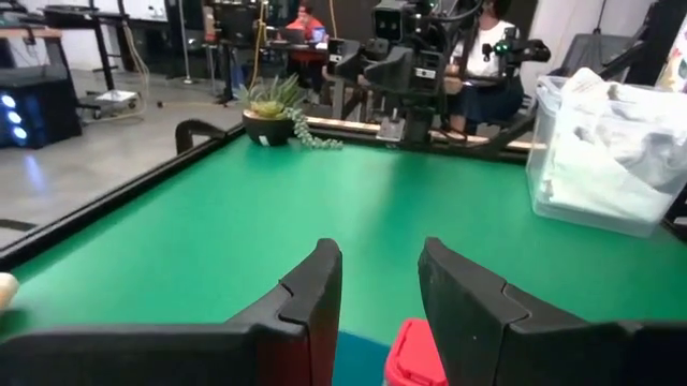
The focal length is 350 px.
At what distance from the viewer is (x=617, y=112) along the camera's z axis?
1.492 ft

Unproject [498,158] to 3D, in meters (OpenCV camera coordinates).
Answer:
(0.311, -0.078, 0.708)

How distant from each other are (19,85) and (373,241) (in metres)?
3.563

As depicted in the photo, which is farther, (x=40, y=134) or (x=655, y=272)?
(x=40, y=134)

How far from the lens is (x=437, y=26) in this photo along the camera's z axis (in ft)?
1.662

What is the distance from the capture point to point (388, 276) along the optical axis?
34.6 cm

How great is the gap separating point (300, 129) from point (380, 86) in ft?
0.875

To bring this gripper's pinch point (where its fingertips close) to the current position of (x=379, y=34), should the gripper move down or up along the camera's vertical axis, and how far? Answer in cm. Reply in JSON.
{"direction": "up", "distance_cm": 25.7}

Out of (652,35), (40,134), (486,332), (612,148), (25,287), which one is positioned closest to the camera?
(486,332)

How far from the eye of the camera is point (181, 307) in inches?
11.51

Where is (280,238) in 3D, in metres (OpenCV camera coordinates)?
(-0.074, 0.048, 0.392)

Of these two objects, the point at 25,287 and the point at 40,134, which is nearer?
the point at 25,287

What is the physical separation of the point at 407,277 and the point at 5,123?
12.149ft

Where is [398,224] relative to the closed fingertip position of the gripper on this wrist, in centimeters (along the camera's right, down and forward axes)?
(5.6, 1.7, 33.0)

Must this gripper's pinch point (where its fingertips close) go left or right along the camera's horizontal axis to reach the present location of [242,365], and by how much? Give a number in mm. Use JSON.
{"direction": "left", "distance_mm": 21}

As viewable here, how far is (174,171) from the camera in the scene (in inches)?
21.45

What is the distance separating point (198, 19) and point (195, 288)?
14.345 feet

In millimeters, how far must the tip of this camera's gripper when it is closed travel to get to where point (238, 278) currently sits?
253

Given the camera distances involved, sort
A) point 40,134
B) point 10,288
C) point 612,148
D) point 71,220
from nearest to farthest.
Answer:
1. point 10,288
2. point 71,220
3. point 612,148
4. point 40,134

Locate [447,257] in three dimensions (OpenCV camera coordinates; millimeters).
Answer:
(26, 16, 89)

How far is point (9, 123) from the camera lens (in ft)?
8.963

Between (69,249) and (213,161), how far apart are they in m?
0.268

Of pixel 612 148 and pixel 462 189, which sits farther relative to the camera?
pixel 462 189

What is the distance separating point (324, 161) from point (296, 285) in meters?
0.556

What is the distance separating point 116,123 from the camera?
11.175ft

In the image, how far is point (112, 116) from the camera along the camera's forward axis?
11.719 ft

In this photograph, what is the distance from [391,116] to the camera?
2.370 feet
